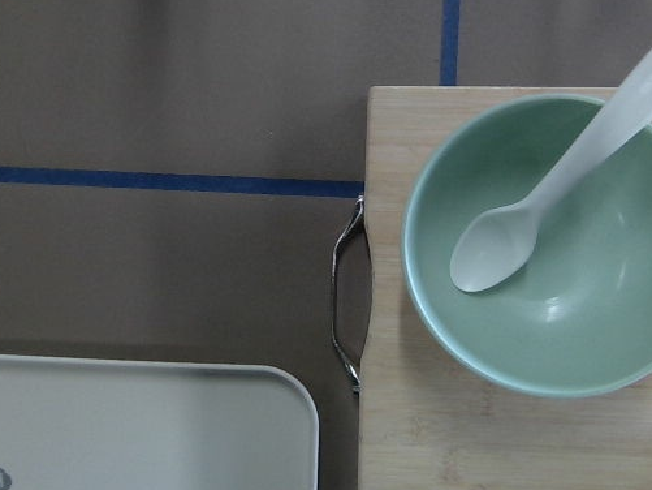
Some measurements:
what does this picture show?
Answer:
a top-down view of a green bowl with a white spoon on a wooden board, next to a pale tray on a brown surface with blue tape lines.
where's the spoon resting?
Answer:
the spoon is resting in the green bowl.
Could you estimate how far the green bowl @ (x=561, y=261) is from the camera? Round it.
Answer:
0.31 m.
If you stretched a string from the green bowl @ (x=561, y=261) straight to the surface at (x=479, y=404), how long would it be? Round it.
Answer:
0.09 m.
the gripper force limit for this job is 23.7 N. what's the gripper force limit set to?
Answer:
the gripper force limit is 23.7 N.
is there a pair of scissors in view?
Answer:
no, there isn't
